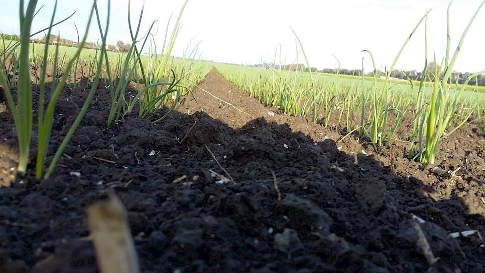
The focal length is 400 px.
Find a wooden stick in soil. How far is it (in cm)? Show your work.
Position in the image: (224, 102)
Edge pixels: (195, 86), (253, 117)
Span in pixels = √((253 - 195)² + (117 - 86)²) = 66 px
Real span ≈ 19.0 cm
Depth = focal length × real span / span in pixels = 400 × 19.0 / 66 = 115.2 cm
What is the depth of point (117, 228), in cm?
33.9
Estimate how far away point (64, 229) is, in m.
0.46
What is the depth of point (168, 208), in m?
0.51
